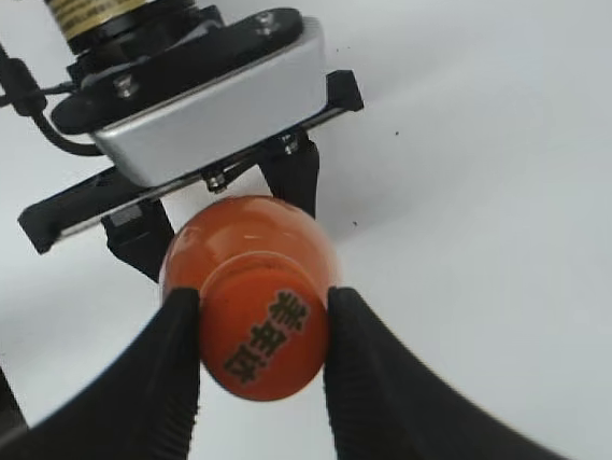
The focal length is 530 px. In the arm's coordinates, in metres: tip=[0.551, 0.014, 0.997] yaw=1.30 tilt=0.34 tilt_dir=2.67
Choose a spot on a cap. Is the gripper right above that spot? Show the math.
Cap: at (262, 339)
Going straight down, the gripper lands at: (265, 330)
Gap right in the picture ≈ -0.001 m
Gap up in the picture ≈ 0.001 m
Picture right, in the arm's axes = (cos(yaw), sin(yaw)) = (cos(1.30), sin(1.30)) = (0.267, 0.964)
Picture up, in the arm's axes = (-sin(yaw), cos(yaw)) = (-0.964, 0.267)
Move = gap right · picture right + gap up · picture up = -0.001 · (0.267, 0.964) + 0.001 · (-0.964, 0.267) = (-0.001, -0.001) m
Goal = tip + move = (0.551, 0.014) + (-0.001, -0.001) = (0.550, 0.013) m
Distance to move = √((-0.001)² + (-0.001)²) = 0.001 m
Lined up (within 0.02 m)? 0.001 < 0.02, so yes
